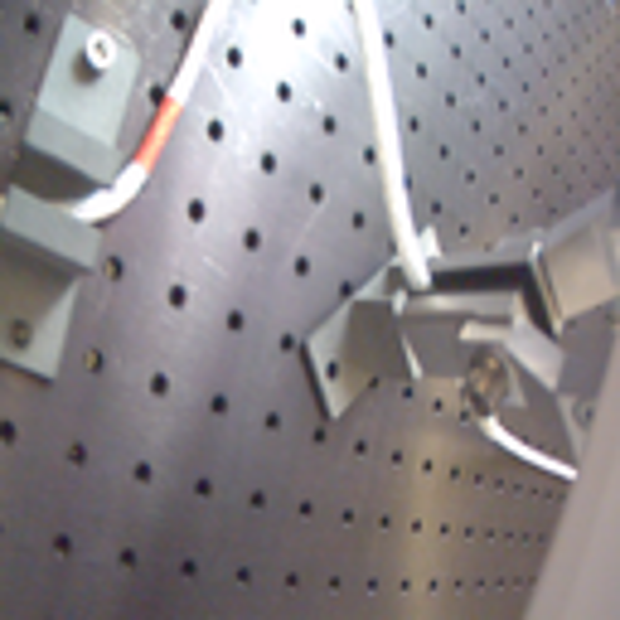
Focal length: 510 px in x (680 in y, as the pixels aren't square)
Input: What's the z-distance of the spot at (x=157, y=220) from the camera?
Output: Approx. 17.0 cm
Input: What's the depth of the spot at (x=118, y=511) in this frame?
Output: Approx. 16.3 cm
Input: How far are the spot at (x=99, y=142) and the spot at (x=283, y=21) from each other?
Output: Approx. 9.5 cm
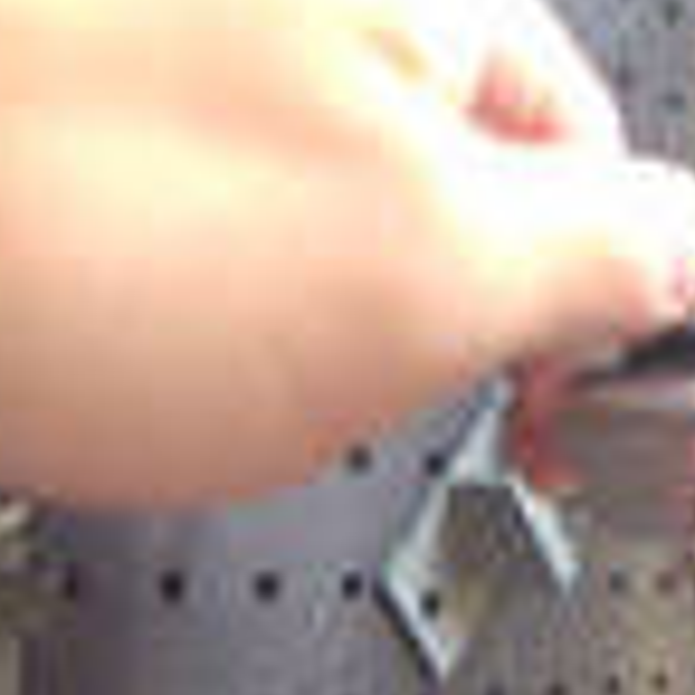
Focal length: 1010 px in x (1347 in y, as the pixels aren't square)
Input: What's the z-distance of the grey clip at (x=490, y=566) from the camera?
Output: Approx. 26.5 cm
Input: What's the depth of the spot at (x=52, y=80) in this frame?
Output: Approx. 10.5 cm
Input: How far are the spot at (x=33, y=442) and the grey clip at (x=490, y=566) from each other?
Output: Approx. 18.0 cm
